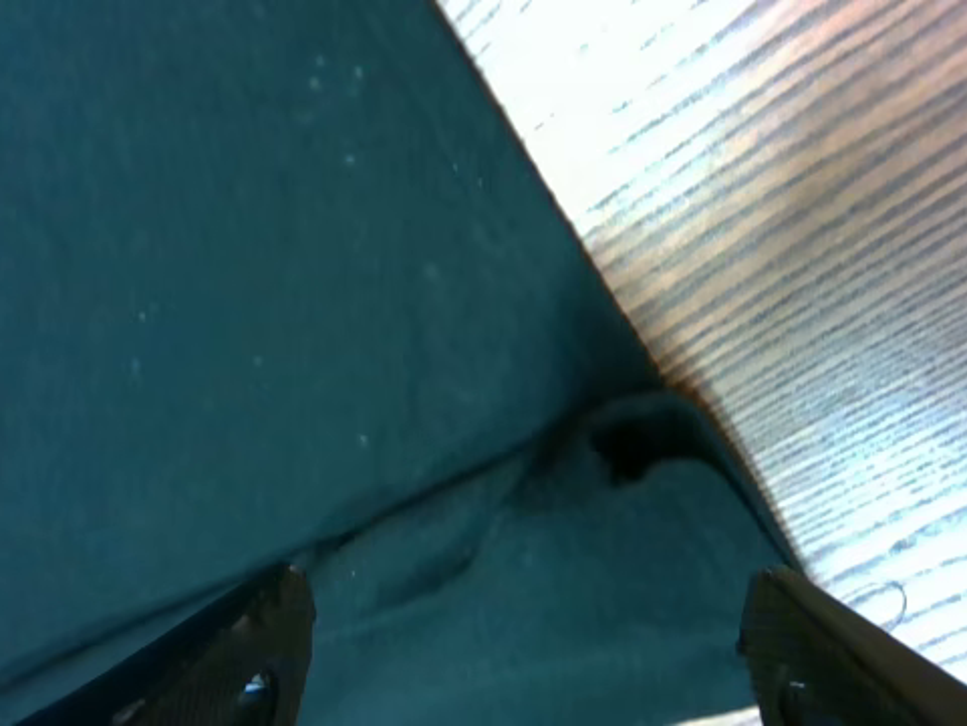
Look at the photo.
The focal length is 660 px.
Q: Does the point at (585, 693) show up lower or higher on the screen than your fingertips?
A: lower
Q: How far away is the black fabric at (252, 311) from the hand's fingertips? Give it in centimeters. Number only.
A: 15.9
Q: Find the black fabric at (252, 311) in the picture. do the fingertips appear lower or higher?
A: lower
